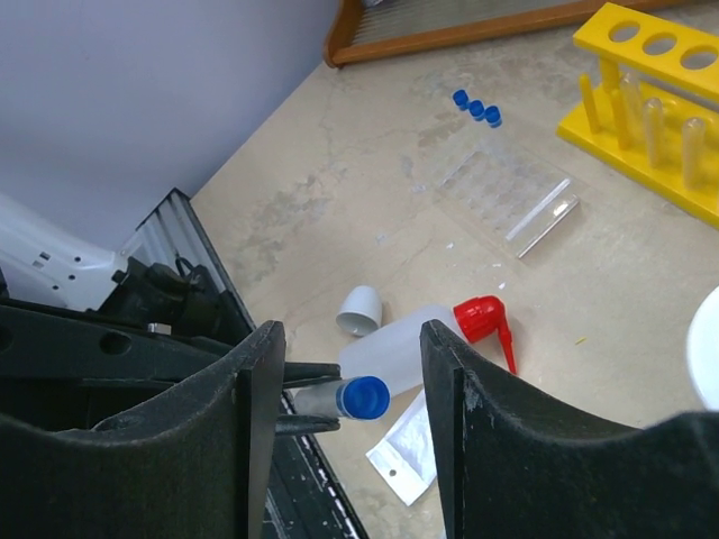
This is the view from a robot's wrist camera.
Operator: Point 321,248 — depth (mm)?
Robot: 576 mm
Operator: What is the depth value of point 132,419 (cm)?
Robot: 7.3 cm
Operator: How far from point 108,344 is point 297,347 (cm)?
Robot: 37.5 cm
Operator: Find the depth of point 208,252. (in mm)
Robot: 673 mm
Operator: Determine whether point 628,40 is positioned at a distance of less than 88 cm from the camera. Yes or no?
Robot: yes
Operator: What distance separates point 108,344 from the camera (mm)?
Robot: 162 mm
